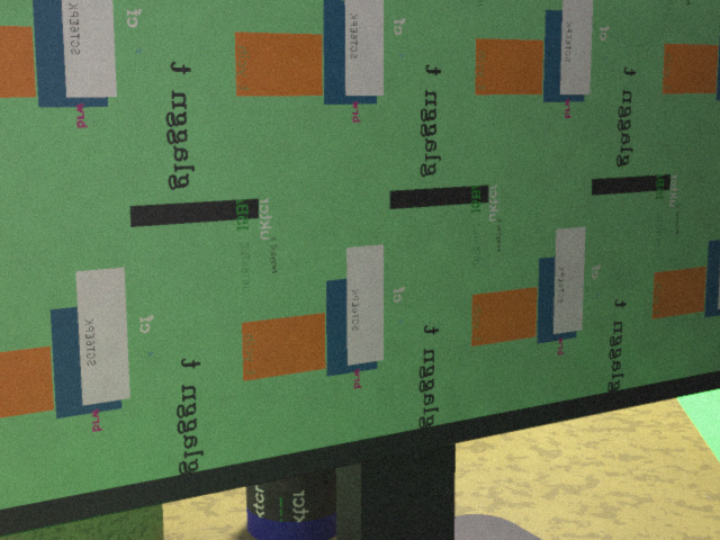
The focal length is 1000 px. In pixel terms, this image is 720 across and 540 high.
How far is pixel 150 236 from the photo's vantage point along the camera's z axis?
39.8 cm

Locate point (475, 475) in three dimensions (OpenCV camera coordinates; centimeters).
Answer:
(8.1, 14.4, 70.5)

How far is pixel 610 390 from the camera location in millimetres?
539

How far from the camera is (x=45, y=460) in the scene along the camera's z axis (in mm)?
389

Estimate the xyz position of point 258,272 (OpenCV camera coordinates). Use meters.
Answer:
(-0.043, 0.001, 0.424)

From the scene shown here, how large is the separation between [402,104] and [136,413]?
0.178m

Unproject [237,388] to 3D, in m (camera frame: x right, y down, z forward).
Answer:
(-0.052, 0.051, 0.427)

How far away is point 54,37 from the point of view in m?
0.368

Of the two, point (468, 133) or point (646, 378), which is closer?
point (468, 133)

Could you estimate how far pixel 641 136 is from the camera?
1.720 ft

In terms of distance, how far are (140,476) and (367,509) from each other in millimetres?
122

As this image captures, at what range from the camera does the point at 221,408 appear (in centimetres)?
42.5

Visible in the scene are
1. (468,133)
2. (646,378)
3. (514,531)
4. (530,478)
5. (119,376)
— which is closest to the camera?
(119,376)

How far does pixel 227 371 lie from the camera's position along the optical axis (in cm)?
42.4

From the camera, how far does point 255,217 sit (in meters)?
0.420

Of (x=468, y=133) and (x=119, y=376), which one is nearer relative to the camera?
(x=119, y=376)

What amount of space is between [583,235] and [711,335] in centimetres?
11.8

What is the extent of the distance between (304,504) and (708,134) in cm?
31.0

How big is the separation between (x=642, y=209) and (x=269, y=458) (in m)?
0.240

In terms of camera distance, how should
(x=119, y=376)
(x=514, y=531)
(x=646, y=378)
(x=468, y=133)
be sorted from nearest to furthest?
(x=119, y=376) → (x=468, y=133) → (x=646, y=378) → (x=514, y=531)

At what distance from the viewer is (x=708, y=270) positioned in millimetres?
564

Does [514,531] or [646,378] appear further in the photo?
[514,531]

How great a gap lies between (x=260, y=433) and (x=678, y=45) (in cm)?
29.8
